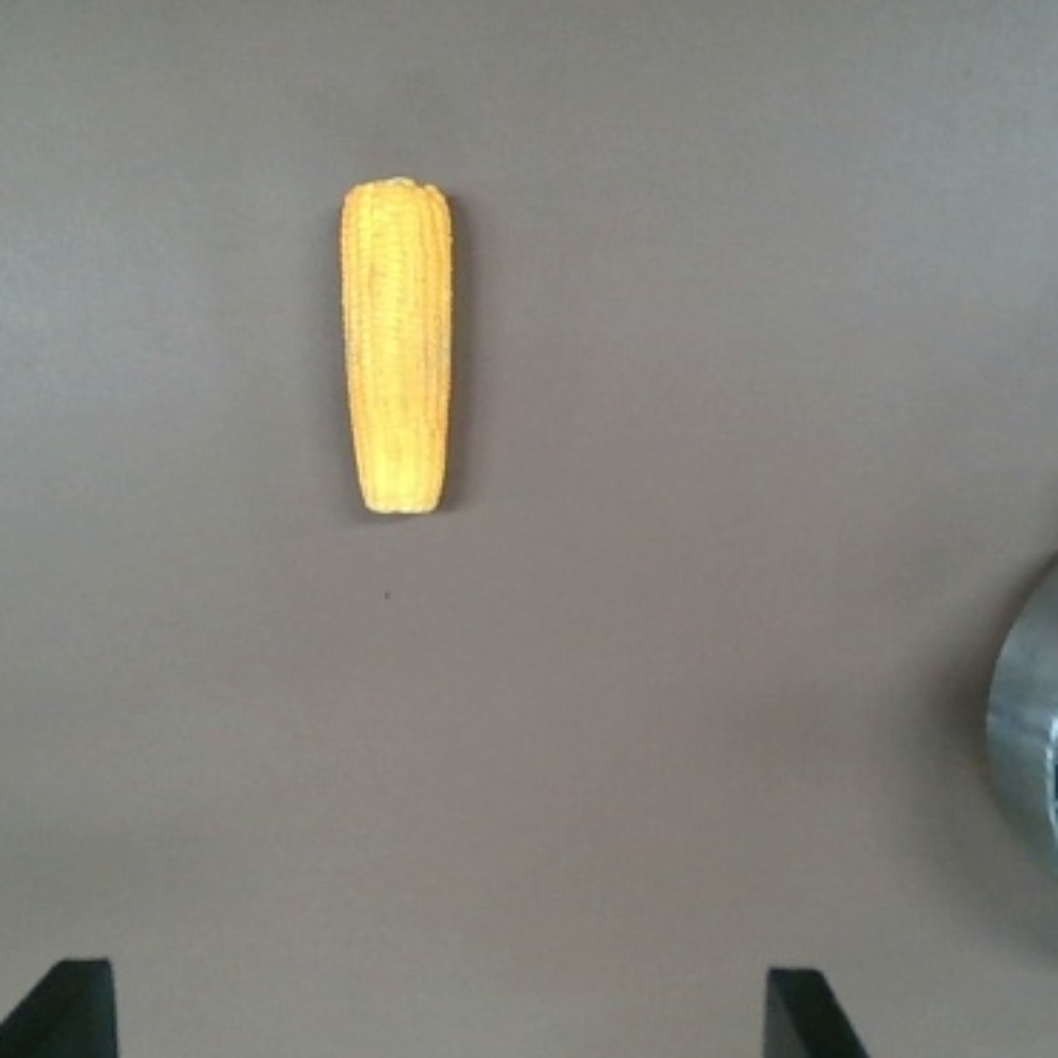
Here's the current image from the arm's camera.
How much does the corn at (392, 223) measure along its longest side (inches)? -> 6.0 inches
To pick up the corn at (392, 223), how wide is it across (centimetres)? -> 4.7 centimetres
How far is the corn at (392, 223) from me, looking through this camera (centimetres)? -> 49.6 centimetres
